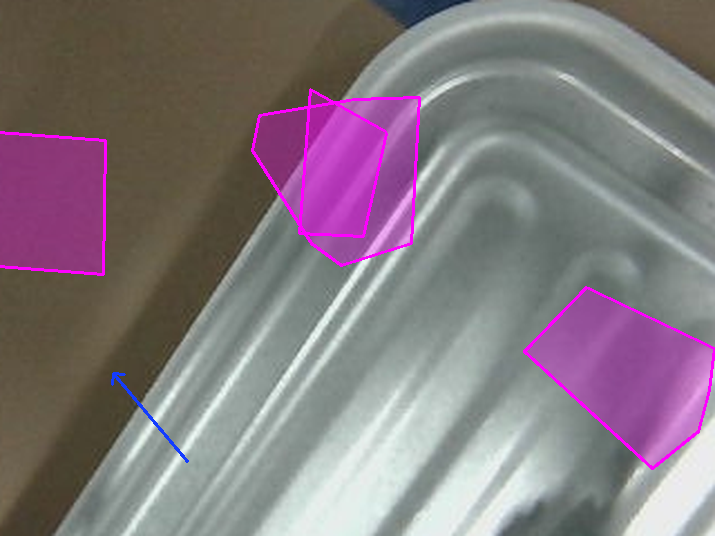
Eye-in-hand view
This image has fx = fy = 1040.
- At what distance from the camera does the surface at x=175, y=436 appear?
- 165 millimeters
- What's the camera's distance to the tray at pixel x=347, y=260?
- 162 millimeters
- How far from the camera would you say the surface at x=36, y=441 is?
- 168 millimeters
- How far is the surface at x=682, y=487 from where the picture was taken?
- 166 millimeters
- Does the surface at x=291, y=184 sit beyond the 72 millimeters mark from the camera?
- yes
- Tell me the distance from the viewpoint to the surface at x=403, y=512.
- 167 millimeters
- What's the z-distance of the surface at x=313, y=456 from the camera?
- 166 millimeters
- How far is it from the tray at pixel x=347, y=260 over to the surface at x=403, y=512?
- 42 millimeters
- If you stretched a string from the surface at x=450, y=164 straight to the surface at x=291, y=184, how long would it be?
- 26 millimeters
